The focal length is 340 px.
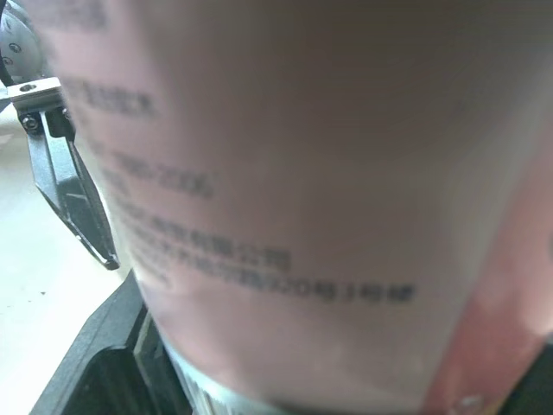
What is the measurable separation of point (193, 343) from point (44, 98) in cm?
12.8

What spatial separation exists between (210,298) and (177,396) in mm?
25

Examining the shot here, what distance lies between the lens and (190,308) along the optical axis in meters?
0.058

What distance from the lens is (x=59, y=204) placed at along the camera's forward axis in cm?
12.6

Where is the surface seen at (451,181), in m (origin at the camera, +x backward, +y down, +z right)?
(-0.043, -0.004, 0.022)

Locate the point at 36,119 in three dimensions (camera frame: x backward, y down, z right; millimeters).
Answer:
(-135, -36, -97)

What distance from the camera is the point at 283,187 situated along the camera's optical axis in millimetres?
46

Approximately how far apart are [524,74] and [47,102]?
0.158 metres

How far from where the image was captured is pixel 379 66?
39 millimetres

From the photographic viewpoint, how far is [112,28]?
37 millimetres

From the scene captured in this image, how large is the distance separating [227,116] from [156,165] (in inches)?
0.44

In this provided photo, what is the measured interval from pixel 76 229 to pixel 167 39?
0.110 meters

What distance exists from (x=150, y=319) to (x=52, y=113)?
0.368 ft

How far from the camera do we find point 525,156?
0.042 meters

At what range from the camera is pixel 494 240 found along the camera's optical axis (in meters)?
0.046

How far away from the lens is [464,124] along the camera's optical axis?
41mm

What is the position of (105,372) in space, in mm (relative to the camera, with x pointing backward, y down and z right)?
(-61, 29, -31)

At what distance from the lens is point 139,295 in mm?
70
